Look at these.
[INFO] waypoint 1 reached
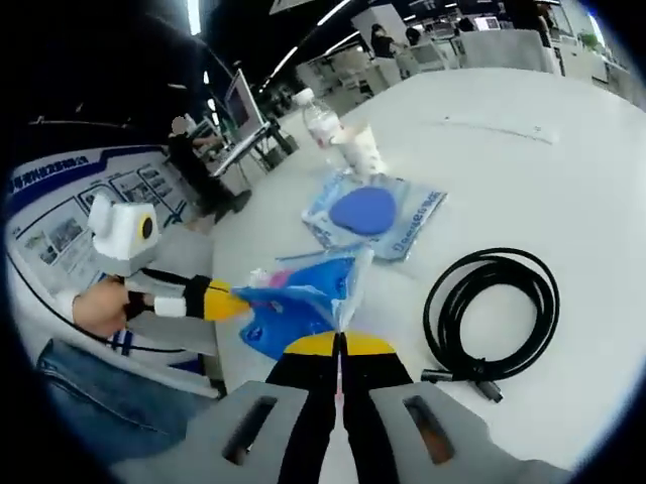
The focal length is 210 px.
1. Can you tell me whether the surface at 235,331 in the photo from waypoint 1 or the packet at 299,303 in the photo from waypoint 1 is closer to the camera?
the packet at 299,303 in the photo from waypoint 1
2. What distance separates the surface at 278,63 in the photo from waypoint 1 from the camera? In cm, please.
about 382.5 centimeters
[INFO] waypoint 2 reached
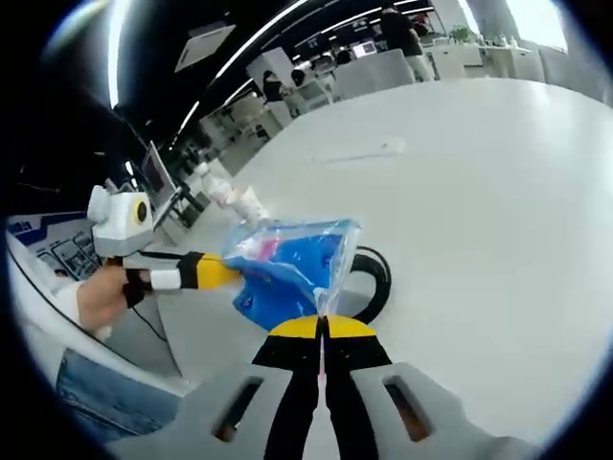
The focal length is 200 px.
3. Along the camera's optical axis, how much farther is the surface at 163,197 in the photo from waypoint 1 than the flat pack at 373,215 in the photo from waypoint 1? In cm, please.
about 262.2 centimeters
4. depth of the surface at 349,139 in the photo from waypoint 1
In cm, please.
about 29.0 centimeters
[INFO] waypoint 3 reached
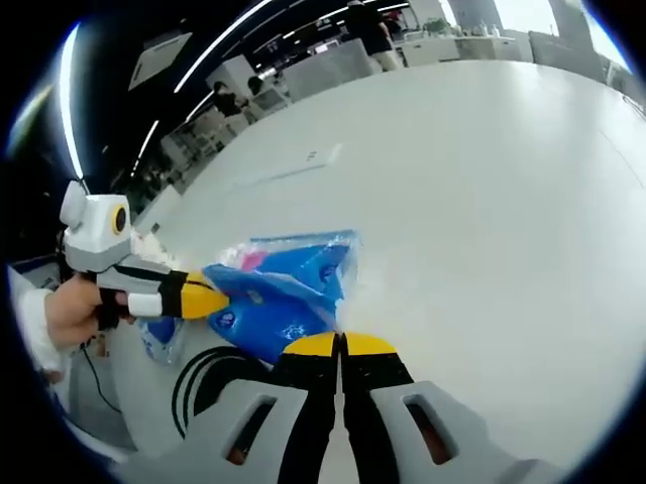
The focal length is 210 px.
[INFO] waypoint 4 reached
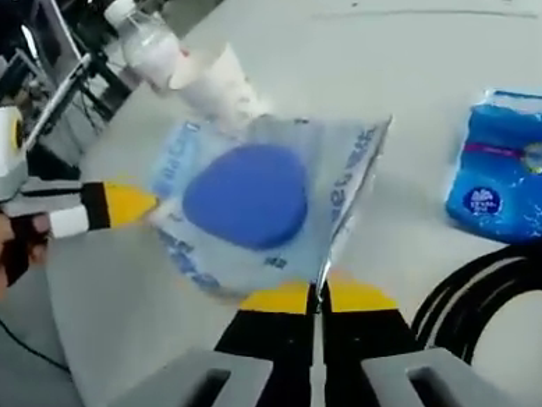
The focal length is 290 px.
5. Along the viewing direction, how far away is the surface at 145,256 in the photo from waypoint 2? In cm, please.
about 16.6 centimeters
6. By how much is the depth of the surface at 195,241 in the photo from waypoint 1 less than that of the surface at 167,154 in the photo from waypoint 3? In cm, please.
319.9 centimeters
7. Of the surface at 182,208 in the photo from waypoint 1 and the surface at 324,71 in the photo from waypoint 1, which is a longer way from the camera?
the surface at 324,71 in the photo from waypoint 1
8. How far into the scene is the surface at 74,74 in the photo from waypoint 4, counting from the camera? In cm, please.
about 50.0 centimeters
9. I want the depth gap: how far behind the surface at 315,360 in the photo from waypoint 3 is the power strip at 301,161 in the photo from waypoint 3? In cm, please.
about 23.8 centimeters
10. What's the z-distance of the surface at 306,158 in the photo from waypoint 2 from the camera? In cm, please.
about 56.0 centimeters
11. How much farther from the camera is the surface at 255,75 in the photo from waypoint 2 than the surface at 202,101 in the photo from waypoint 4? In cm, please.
359.7 centimeters
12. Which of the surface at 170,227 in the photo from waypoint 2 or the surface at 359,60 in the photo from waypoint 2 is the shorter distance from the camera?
the surface at 359,60 in the photo from waypoint 2
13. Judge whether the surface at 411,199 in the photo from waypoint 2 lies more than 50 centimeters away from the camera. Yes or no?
no
